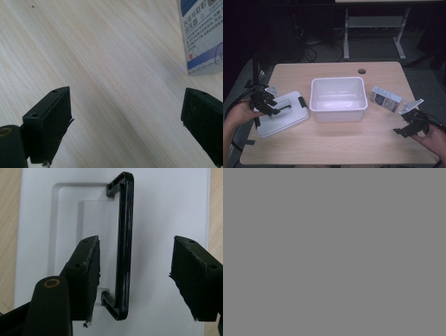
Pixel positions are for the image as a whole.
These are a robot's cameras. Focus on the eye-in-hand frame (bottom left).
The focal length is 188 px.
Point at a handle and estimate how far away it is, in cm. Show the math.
Pixel: (124, 242)
Edge pixels: (114, 318), (121, 173)
Apparent span = √((121 - 114)² + (318 - 173)²) = 145 px
Actual span ≈ 10.6 cm
Distance from the camera = focal length · actual span / apparent span = 188 · 10.6 / 145 = 13.7 cm
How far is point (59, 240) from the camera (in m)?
0.179
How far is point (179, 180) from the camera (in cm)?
16.7
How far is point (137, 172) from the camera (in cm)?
17.0
